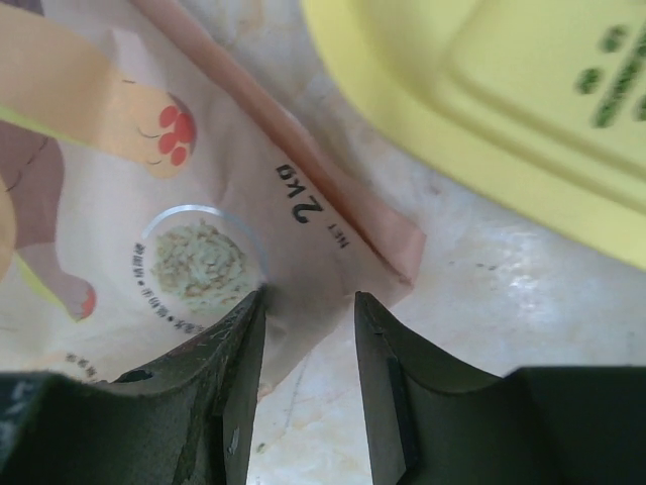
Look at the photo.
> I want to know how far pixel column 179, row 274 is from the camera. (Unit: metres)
Roughly 0.159 metres.
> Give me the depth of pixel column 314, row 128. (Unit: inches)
Roughly 7.4 inches.
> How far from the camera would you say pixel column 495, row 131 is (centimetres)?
Roughly 9.3 centimetres.
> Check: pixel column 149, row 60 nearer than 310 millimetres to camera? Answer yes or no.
Yes.
